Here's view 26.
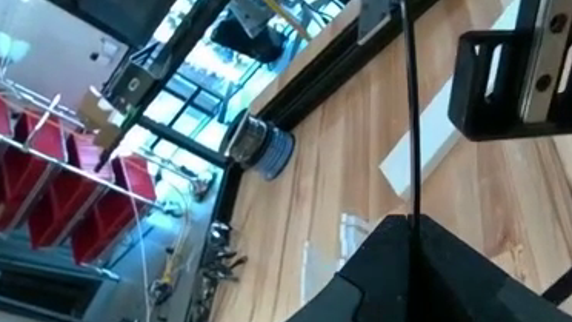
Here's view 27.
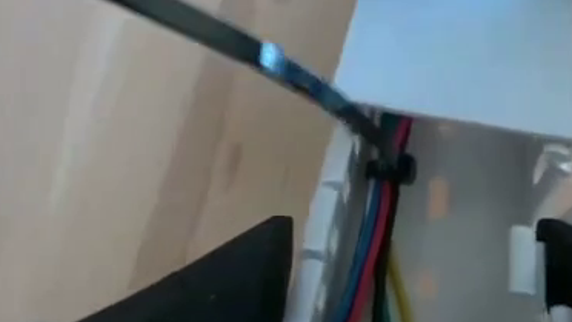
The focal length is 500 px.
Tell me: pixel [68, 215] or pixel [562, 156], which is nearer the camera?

pixel [562, 156]

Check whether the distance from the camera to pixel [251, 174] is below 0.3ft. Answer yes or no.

No

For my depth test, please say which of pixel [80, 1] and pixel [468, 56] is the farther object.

pixel [80, 1]

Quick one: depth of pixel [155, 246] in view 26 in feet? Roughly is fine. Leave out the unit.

13

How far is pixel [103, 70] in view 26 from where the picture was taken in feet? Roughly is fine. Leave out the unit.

12

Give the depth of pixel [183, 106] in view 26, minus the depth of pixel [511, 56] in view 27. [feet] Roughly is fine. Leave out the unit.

12

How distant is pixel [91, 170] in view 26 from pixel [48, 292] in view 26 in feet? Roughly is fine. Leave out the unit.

3

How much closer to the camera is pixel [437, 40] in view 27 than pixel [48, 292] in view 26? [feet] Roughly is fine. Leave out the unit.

12

